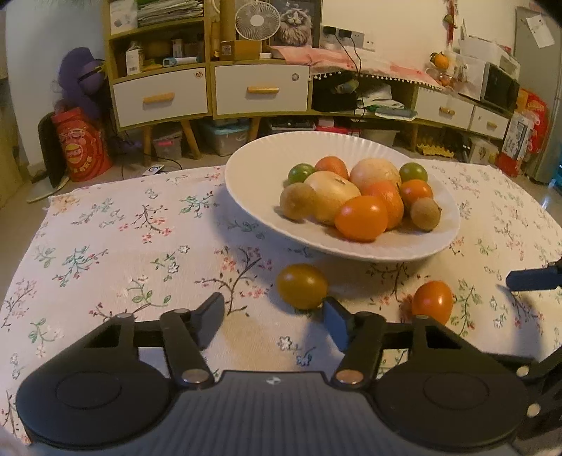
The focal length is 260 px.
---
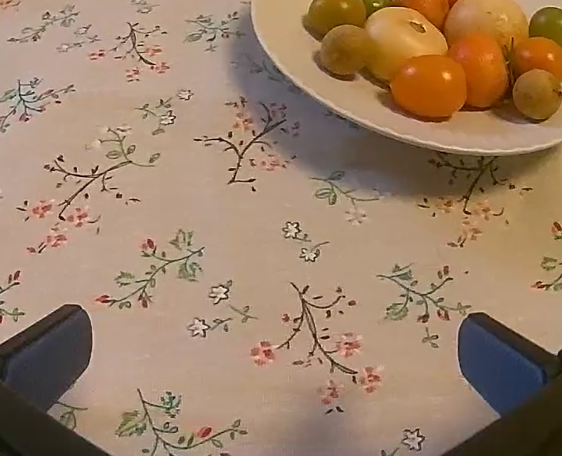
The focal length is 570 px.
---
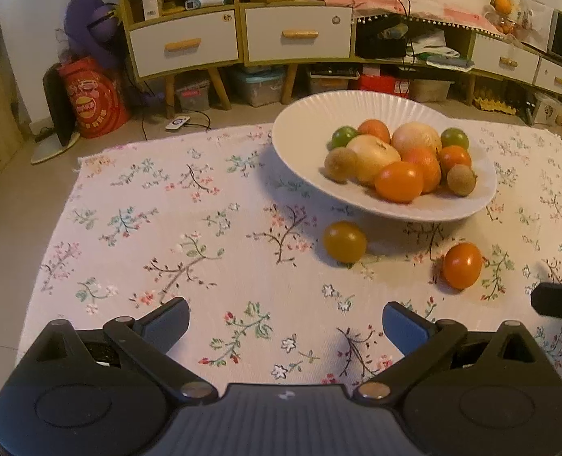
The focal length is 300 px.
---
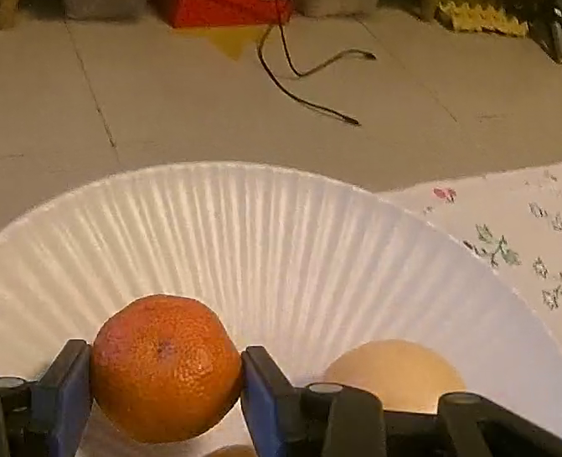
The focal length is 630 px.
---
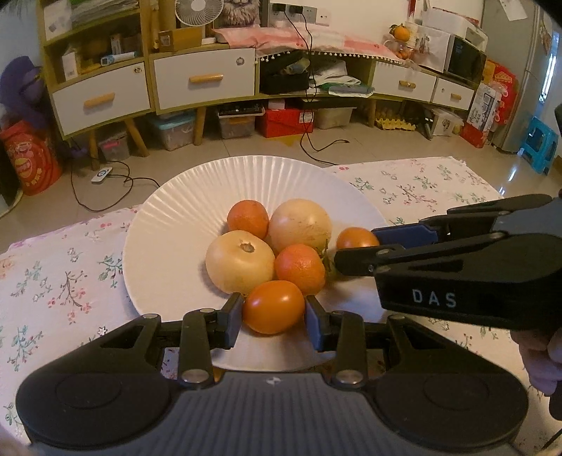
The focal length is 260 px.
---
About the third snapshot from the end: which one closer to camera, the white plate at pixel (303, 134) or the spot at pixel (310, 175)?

The spot at pixel (310, 175)

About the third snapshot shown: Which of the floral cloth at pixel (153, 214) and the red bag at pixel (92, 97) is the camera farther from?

The red bag

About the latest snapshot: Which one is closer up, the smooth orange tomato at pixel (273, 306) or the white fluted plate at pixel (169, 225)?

The smooth orange tomato

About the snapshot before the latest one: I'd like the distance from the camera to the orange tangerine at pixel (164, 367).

135 mm

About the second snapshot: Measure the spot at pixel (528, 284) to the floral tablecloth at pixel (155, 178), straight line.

189 mm

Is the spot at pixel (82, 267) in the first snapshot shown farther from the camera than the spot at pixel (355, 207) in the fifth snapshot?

No

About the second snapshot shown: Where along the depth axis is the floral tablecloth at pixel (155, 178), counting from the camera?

282 mm

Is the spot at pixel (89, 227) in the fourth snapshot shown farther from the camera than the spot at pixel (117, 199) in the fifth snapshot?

No

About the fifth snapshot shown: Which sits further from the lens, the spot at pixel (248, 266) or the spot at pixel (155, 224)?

The spot at pixel (155, 224)

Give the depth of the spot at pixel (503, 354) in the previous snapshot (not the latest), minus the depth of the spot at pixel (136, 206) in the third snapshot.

-46 mm

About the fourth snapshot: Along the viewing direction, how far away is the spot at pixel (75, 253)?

179 mm

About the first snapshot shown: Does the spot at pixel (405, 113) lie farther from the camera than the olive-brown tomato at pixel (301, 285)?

Yes

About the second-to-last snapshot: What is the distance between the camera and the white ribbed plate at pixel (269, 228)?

217 mm

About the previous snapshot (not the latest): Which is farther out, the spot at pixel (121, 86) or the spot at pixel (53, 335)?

The spot at pixel (121, 86)

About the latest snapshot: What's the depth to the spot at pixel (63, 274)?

194 mm

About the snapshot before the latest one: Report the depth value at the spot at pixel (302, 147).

863 mm

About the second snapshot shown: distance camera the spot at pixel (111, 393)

221 mm

